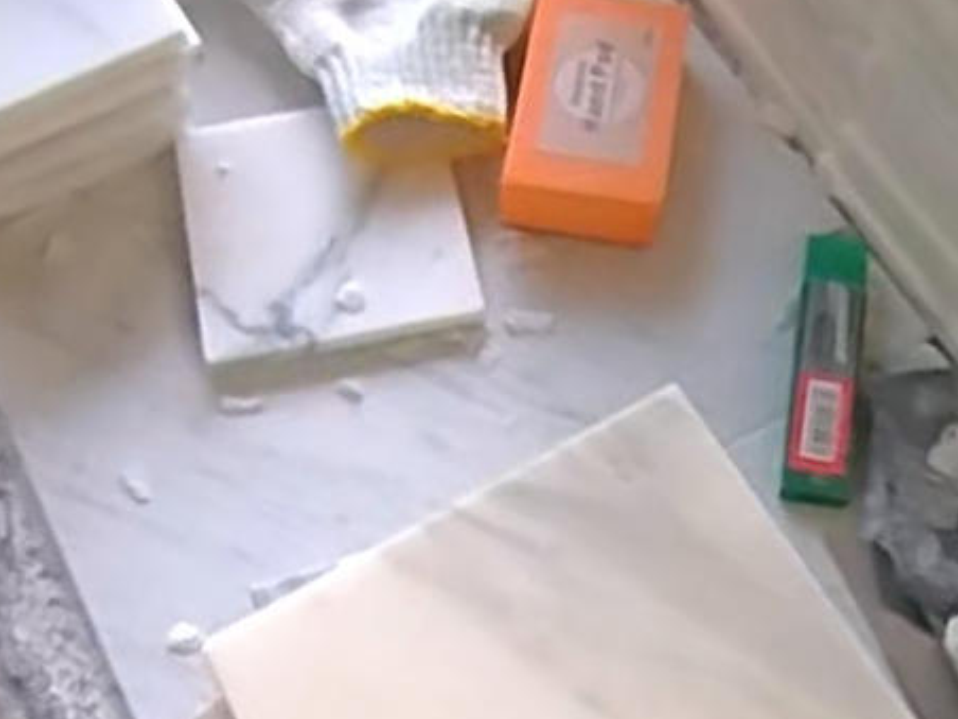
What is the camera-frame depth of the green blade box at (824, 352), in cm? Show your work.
Edge pixels: (836, 231), (815, 504)
Physical size across the line of sight ≈ 9.5 cm
Size in the image = √((836 - 815)² + (504 - 231)²) = 274 px
Focal length ≈ 1570 px
Distance = focal length × physical size / size in the image = 1570 × 9.5 / 274 = 54.4 cm
